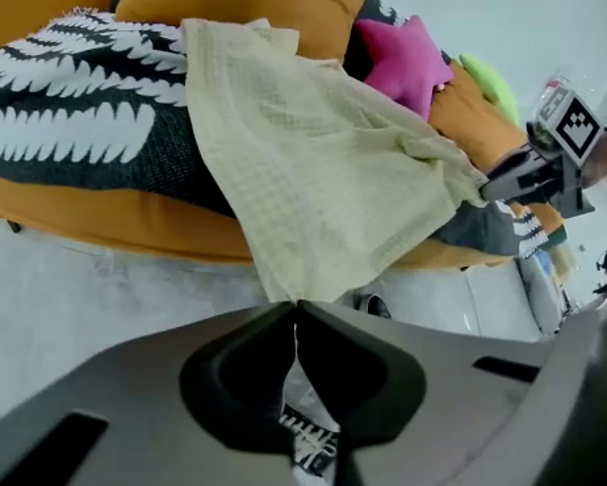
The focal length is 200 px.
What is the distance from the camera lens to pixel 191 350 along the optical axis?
0.204 ft

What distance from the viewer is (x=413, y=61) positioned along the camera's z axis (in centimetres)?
35.5

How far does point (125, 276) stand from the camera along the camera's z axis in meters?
0.33

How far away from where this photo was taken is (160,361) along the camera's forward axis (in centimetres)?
5.3

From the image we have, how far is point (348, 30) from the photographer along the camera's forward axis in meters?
0.28

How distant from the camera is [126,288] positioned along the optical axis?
32.5 cm

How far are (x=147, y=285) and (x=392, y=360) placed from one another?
17.59 inches

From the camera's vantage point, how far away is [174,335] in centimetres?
7.0

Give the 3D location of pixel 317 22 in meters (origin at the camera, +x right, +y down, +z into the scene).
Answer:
(0.032, -0.412, 0.236)

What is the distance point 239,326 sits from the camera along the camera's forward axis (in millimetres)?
81

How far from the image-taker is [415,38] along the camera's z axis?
1.095ft

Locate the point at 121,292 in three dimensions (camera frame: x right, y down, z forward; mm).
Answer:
(-361, 117, 319)

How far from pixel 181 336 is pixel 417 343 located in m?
0.09

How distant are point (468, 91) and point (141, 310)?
43.88 inches

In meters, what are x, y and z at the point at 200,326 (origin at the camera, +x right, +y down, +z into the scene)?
(-0.043, 0.037, 0.079)

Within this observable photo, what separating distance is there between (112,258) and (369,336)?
496 mm

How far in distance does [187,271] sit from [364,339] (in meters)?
0.41

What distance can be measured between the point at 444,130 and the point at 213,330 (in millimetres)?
742
